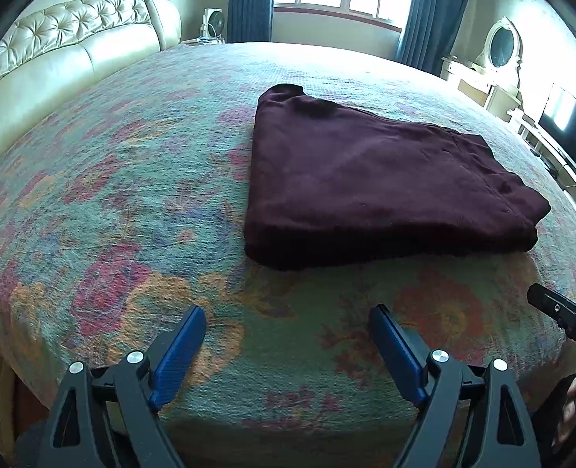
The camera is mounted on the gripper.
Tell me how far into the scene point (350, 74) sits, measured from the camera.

Seen from the camera, point (350, 74) lies at a depth of 0.581 metres.

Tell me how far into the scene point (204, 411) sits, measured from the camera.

Seen from the camera, point (204, 411) lies at a depth of 0.086 metres.

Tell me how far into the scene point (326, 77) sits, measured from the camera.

Seen from the camera, point (326, 77) lies at a depth of 0.500 metres.

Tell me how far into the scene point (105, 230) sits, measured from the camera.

Seen from the camera, point (105, 230) lies at a depth of 0.151 metres.

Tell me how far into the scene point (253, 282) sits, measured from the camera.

Seen from the camera, point (253, 282) lies at a depth of 0.134 metres.

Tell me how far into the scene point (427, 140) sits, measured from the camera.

Seen from the camera, point (427, 140) lies at a depth of 0.226 metres.

